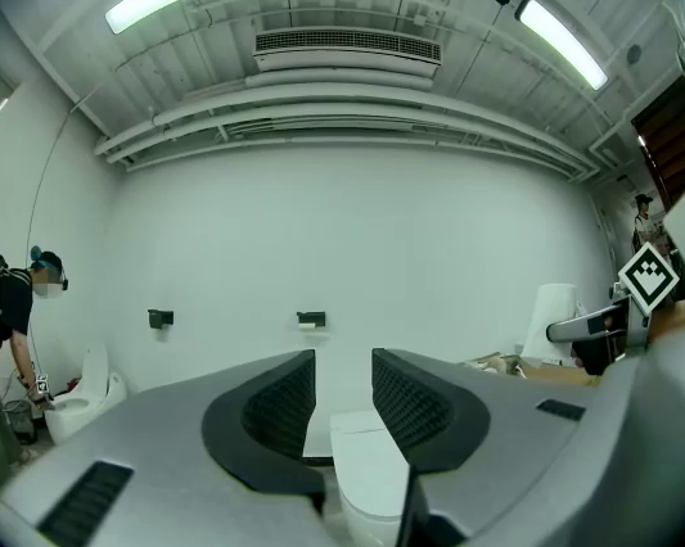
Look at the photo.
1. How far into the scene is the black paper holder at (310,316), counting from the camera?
The black paper holder at (310,316) sits about 1.295 m away.
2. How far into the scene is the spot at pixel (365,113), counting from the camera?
The spot at pixel (365,113) sits about 1.277 m away.
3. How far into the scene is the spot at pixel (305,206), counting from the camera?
The spot at pixel (305,206) sits about 1.462 m away.
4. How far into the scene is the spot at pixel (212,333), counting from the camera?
The spot at pixel (212,333) sits about 1.277 m away.
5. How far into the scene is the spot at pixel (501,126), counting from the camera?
The spot at pixel (501,126) sits about 1.367 m away.
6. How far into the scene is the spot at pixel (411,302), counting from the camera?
The spot at pixel (411,302) sits about 1.368 m away.
